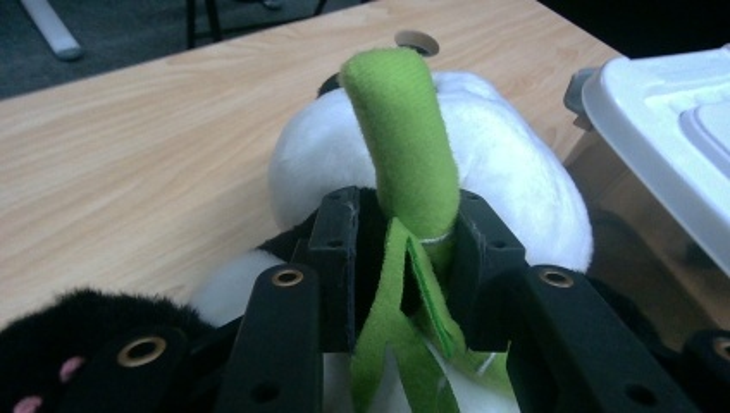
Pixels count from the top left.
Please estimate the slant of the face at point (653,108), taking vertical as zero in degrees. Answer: 81
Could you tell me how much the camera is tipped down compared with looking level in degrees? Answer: 54
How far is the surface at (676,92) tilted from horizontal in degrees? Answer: 22
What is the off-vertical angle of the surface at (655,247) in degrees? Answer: 11
